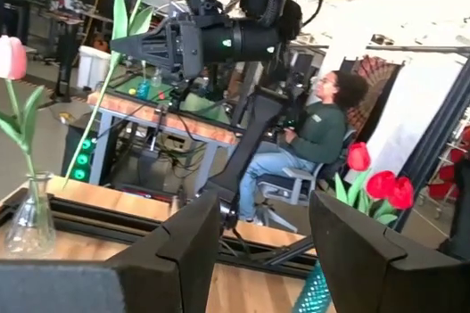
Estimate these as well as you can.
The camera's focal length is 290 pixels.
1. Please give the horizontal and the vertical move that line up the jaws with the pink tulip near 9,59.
left: 0.280 m / up: 0.047 m
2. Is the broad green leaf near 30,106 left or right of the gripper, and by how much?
left: 0.280 m
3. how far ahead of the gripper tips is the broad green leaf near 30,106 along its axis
0.266 m
